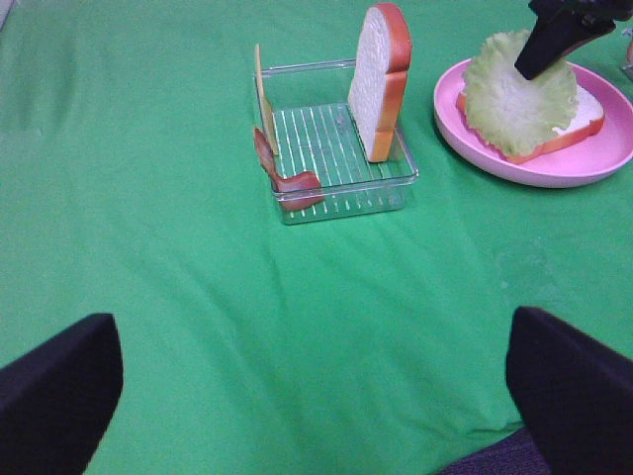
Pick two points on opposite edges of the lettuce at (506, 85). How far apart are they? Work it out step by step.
True span ≈ 11.3 cm
Opposite edges: (472, 59), (561, 128)
Span in the image = sqrt((561 - 472)^2 + (128 - 59)^2) = 113 px
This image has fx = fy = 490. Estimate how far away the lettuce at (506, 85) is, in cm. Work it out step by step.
Depth = focal length * true span / span in the image = 490 * 11.3 / 113 = 49.0 cm
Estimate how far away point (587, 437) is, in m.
0.091
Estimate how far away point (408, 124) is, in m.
0.559
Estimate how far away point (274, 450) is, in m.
0.338
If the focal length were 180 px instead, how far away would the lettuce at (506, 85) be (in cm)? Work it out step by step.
Depth = focal length * true span / span in the image = 180 * 11.3 / 113 = 18.0 cm
